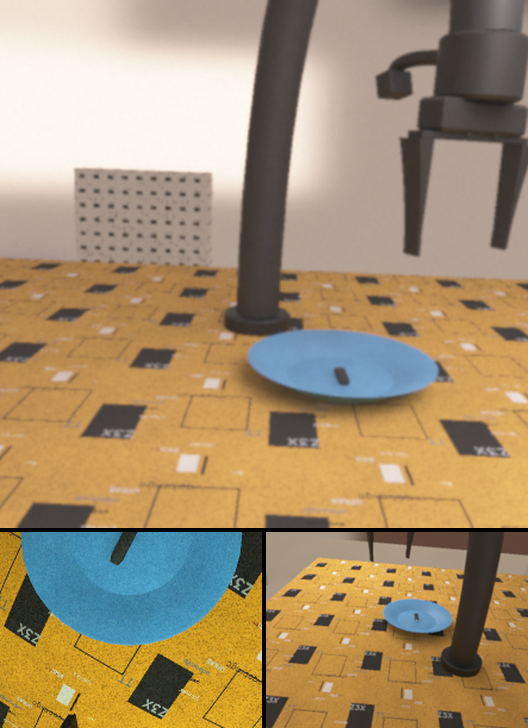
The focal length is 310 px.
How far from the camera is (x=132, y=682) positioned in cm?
31.5

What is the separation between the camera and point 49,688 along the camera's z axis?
33.0 centimetres

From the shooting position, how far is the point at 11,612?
1.024 feet

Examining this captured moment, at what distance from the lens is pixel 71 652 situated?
315 millimetres

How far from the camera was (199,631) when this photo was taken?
0.956 feet

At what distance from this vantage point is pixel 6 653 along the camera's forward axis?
12.84 inches
